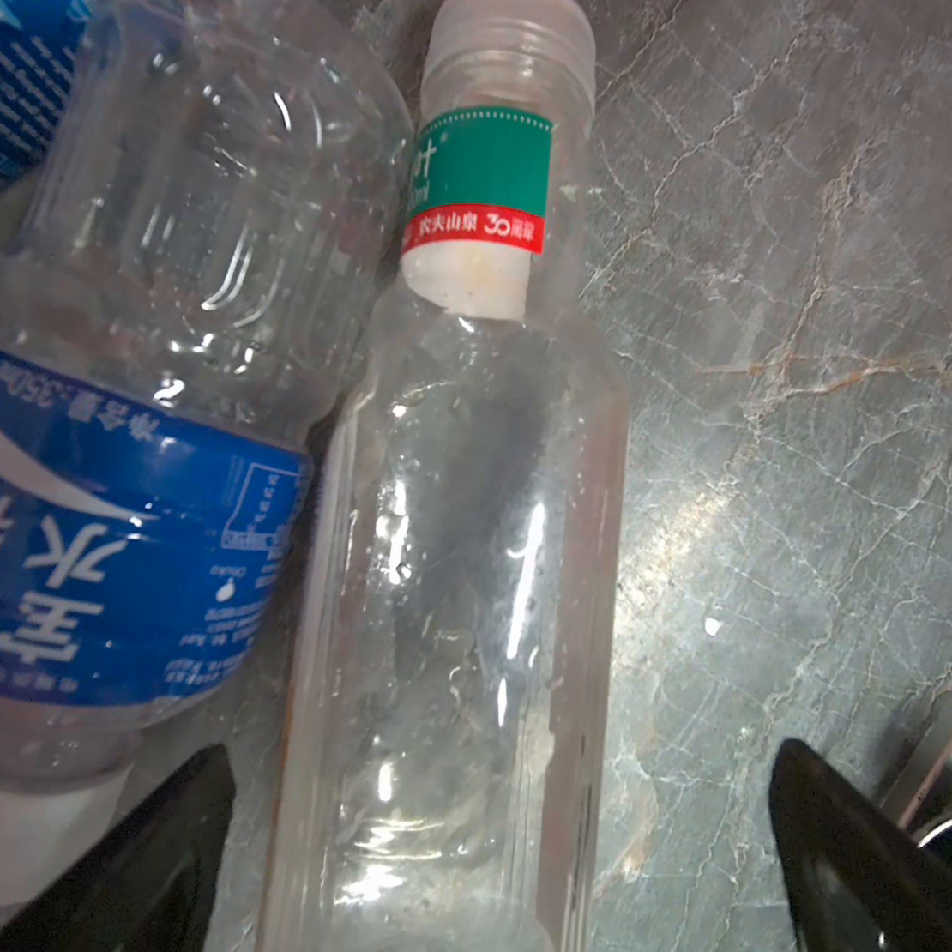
1. For the blue-labelled bottle at [101, 559] to come early in a sideways sweep across the picture, which side should the sweep start on, right or left?
(1) left
(2) right
1
2. Would pulling the blue-labelled bottle at [101, 559] toward the green-labelled bottle at [448, 559] mean dragging it to the right in the image?
(1) yes
(2) no
1
